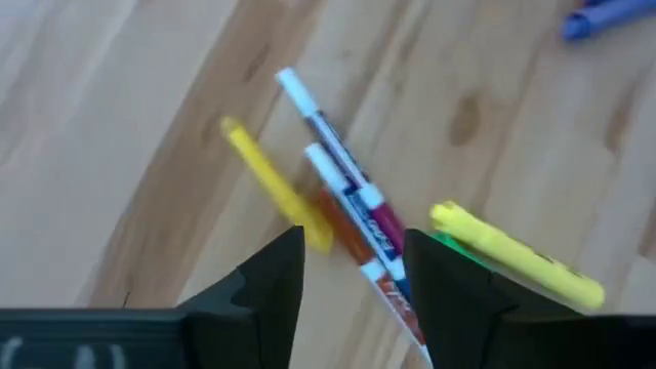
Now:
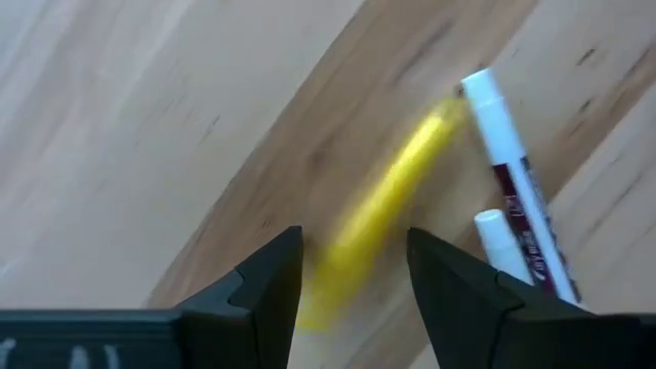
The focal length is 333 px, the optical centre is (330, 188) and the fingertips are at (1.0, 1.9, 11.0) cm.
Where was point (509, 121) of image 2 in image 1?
[306, 91]
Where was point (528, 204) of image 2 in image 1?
[332, 142]
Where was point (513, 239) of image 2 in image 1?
[330, 162]
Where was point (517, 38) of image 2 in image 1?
[303, 50]
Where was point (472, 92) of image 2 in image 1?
[283, 79]
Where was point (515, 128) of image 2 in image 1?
[309, 95]
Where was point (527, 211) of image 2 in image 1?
[330, 143]
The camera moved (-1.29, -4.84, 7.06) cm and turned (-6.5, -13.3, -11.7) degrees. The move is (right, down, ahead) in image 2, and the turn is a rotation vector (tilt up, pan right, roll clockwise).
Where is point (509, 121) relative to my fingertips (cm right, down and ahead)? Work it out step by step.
Match in image 1: (306, 91)
Lens distortion: small
With the camera's turn undone = (306, 91) rotated by (6.5, 13.3, 11.7) degrees = (410, 51)
Shift in x = 410 − 509 = -99 px
Pixels from centre = 410 − 330 = 80 px
Depth = (focal length × move right − pixels from centre × move ahead) / shift = (333 × (-1.29) − 80 × 7.06) / (-99) = (-429.57 − 564.8) / (-99) = -994.37 / (-99) = 10.0 cm
Right of the camera = (x − centre x) × depth / focal length = (509 − 330) × 10.0 / 333 = 5.4 cm
Down from the camera = (y − centre y) × depth / focal length = (121 − 188) × 10.0 / 333 = -2.0 cm
From the fingertips = (right, down, depth) − fingertips = (5.4, -2.0, 10.0) − (1.0, 1.9, 11.0) = (4.4, -3.9, -1.0) cm
Between the fingers? no
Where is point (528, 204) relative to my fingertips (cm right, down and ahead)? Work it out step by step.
Match in image 1: (332, 142)
Lens distortion: small
With the camera's turn undone = (332, 142) rotated by (6.5, 13.3, 11.7) degrees = (425, 110)
Shift in x = 425 − 528 = -103 px
Pixels from centre = 425 − 330 = 95 px
Depth = (focal length × move right − pixels from centre × move ahead) / shift = (333 × (-1.29) − 95 × 7.06) / (-103) = (-429.57 − 670.7) / (-103) = -1100.27 / (-103) = 10.7 cm
Right of the camera = (x − centre x) × depth / focal length = (528 − 330) × 10.7 / 333 = 6.4 cm
Down from the camera = (y − centre y) × depth / focal length = (204 − 188) × 10.7 / 333 = 0.5 cm
From the fingertips = (right, down, depth) − fingertips = (6.4, 0.5, 10.7) − (1.0, 1.9, 11.0) = (5.4, -1.4, -0.3) cm
Between the fingers? no
